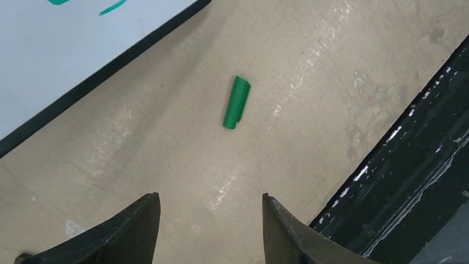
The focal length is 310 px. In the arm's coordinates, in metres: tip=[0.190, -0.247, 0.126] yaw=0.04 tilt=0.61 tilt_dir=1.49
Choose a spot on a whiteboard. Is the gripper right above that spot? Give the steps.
Whiteboard: pixel (19, 33)
Where the gripper would land: (202, 146)
Gap right in the image: about -0.086 m
Gap up in the image: about 0.077 m
Image right, in the arm's axes = (cos(yaw), sin(yaw)) = (cos(0.04), sin(0.04)) = (0.999, 0.040)
Image up, in the arm's axes = (-sin(yaw), cos(yaw)) = (-0.040, 0.999)
Move = gap right * image right + gap up * image up = -0.086 * (0.999, 0.040) + 0.077 * (-0.040, 0.999) = (-0.089, 0.073) m
Target = tip + move = (0.190, -0.247) + (-0.089, 0.073) = (0.101, -0.174) m
Length of the move = sqrt((-0.089)^2 + 0.073^2) = 0.115 m
Lined up (within 0.02 m)? 0.115 >= 0.02, so no
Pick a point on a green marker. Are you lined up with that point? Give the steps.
Green marker: pixel (240, 91)
Where the gripper would land: (202, 146)
Gap right in the image: about 0.030 m
Gap up in the image: about 0.047 m
Image right, in the arm's axes = (cos(yaw), sin(yaw)) = (cos(0.04), sin(0.04)) = (0.999, 0.040)
Image up, in the arm's axes = (-sin(yaw), cos(yaw)) = (-0.040, 0.999)
Move = gap right * image right + gap up * image up = 0.030 * (0.999, 0.040) + 0.047 * (-0.040, 0.999) = (0.028, 0.048) m
Target = tip + move = (0.190, -0.247) + (0.028, 0.048) = (0.218, -0.199) m
Length of the move = sqrt(0.028^2 + 0.048^2) = 0.056 m
Lined up (within 0.02 m)? 0.056 >= 0.02, so no
